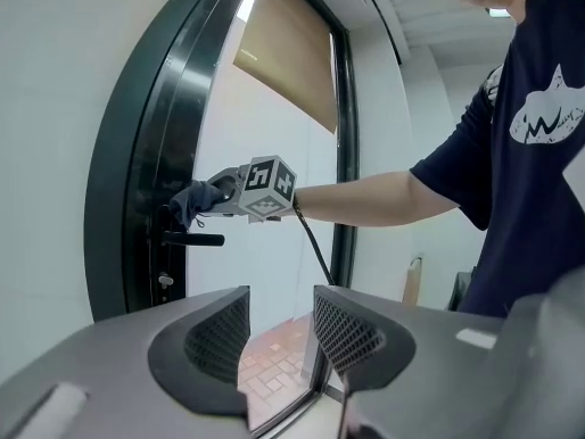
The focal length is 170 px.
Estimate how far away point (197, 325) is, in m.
0.063
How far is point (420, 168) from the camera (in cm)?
25.5
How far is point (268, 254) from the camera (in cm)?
51.7
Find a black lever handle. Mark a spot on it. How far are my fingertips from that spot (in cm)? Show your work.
Where the fingertips would meet: at (290, 287), depth ≈ 11.0 cm
Black lever handle: at (192, 240), depth ≈ 29.3 cm
Ahead = object depth - fingertip depth = 29.3 - 11.0 = 18.3 cm
Right of the fingertips ≈ -16.4 cm
Down from the fingertips ≈ 0.5 cm
Straight-line distance = sqrt(ahead^2 + right^2 + down^2) = sqrt(18.3^2 + (-16.4)^2 + 0.5^2) = 24.6 cm
